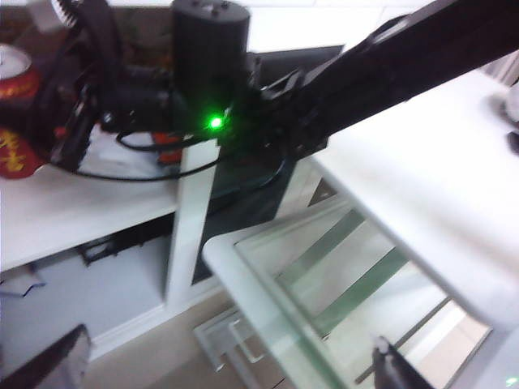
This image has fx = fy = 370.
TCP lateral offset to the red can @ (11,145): 21 centimeters to the left
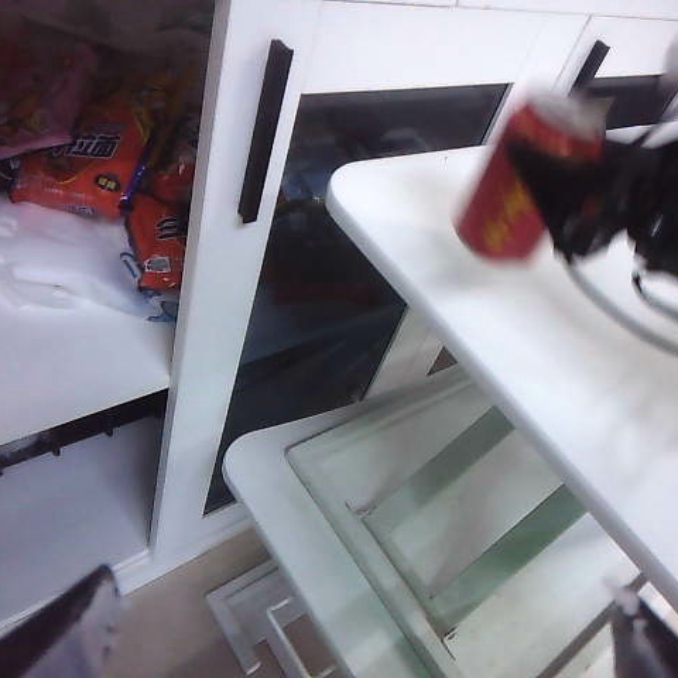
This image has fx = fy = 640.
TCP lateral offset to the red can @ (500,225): 5 centimeters to the right
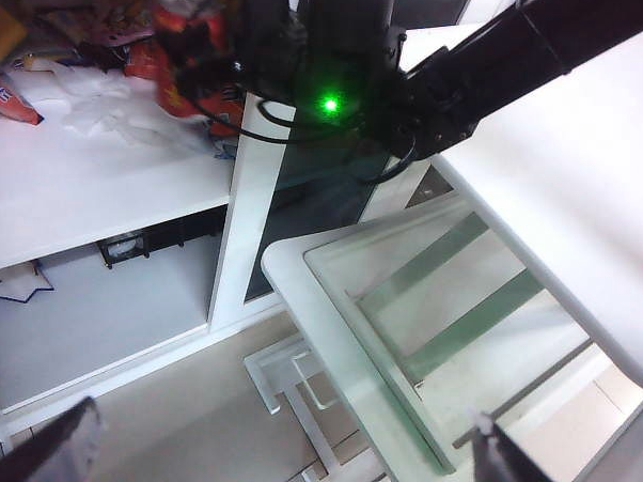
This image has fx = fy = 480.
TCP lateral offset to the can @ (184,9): 12 centimeters to the left
